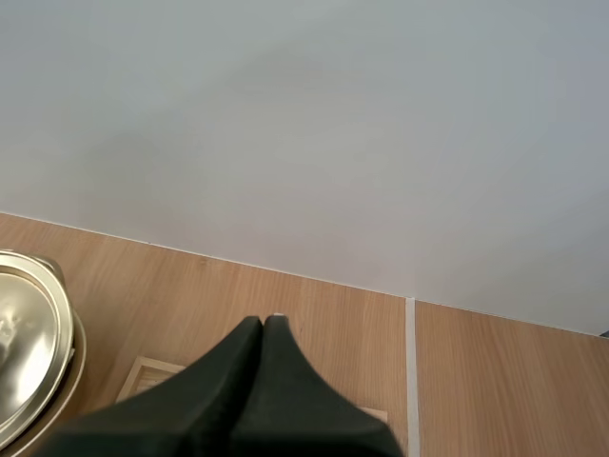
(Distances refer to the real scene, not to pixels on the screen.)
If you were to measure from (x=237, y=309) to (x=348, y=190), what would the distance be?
0.20m

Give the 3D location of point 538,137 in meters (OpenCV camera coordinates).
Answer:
(0.179, -0.074, 0.284)

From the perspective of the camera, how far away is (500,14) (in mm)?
225

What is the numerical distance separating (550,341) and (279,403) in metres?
0.53

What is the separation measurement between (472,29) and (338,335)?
336mm

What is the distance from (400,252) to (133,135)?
0.30m

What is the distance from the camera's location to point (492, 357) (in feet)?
1.47

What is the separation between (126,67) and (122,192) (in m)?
0.17

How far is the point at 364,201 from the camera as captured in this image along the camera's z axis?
367 millimetres

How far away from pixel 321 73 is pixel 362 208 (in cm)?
14.6

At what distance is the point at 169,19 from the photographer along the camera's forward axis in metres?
0.26

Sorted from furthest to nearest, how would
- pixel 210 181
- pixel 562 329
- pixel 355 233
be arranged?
pixel 562 329 → pixel 355 233 → pixel 210 181

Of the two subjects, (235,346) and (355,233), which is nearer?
(235,346)

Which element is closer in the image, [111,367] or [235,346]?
[235,346]

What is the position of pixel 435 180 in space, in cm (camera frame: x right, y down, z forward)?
(11.6, -4.7, 33.2)

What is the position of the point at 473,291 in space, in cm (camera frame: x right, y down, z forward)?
(20.6, 7.4, 45.5)

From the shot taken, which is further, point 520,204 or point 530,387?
point 530,387

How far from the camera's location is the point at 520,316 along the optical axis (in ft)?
1.57

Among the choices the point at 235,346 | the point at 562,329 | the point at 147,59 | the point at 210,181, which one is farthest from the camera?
the point at 562,329

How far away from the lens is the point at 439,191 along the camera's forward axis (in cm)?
34.2

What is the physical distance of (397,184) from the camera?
343 millimetres

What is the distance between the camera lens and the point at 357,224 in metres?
0.39

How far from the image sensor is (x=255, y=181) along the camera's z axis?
14.57 inches
